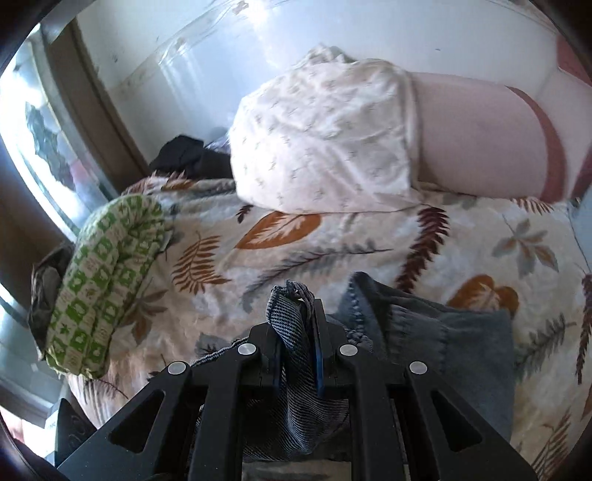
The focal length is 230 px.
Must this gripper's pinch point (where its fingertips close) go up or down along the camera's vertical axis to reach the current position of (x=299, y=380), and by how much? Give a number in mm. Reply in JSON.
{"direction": "down", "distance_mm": 21}

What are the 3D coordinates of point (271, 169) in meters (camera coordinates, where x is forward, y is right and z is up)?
(0.404, -0.041, 0.145)

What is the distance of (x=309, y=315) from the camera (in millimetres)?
101

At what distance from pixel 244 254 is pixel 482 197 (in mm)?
496

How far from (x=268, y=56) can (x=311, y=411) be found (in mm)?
804

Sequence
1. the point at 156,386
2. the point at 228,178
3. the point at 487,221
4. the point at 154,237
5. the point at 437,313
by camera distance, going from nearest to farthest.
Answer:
the point at 156,386 < the point at 437,313 < the point at 487,221 < the point at 154,237 < the point at 228,178

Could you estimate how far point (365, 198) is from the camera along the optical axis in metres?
0.371

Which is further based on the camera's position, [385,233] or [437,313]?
[385,233]

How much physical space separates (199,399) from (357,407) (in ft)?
0.172

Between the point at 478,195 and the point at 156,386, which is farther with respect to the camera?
the point at 478,195

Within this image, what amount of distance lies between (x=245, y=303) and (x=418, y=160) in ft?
1.296

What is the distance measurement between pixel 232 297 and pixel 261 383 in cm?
29.9

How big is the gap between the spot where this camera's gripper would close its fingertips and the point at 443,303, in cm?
23.1

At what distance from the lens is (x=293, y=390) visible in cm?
8.6

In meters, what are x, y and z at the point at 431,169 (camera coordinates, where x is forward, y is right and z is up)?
(0.367, 0.268, 0.152)

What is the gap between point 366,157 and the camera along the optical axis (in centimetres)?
33.2

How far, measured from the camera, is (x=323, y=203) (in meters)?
0.400

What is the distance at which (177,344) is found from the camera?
1.011ft

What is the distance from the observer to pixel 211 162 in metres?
0.532

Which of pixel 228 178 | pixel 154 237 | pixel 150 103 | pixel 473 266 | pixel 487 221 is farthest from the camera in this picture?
pixel 150 103

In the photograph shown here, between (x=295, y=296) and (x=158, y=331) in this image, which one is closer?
(x=295, y=296)

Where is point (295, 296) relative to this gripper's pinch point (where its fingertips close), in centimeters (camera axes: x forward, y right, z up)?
(-2.6, 0.0, 1.4)

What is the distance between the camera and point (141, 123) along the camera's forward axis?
85.7cm

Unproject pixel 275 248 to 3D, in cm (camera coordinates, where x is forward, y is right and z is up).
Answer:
(39.7, -3.1, -0.2)

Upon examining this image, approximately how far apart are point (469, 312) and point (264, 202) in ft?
1.307

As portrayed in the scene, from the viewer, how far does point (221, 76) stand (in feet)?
1.999

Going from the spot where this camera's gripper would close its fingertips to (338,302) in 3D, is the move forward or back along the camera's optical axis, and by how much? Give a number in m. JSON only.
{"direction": "forward", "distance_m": 0.166}
